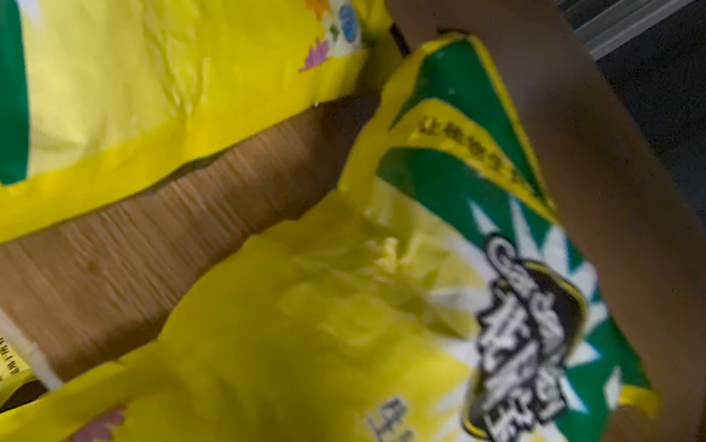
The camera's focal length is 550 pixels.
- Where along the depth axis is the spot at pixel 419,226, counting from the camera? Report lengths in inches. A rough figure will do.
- 5in
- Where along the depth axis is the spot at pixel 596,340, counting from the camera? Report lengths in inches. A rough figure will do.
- 5in
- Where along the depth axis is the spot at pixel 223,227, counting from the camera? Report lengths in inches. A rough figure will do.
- 5in
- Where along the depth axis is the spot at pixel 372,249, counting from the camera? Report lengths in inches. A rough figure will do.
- 4in
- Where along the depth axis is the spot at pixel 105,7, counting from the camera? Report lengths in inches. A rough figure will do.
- 4in
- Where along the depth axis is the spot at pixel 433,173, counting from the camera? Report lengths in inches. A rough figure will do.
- 5in
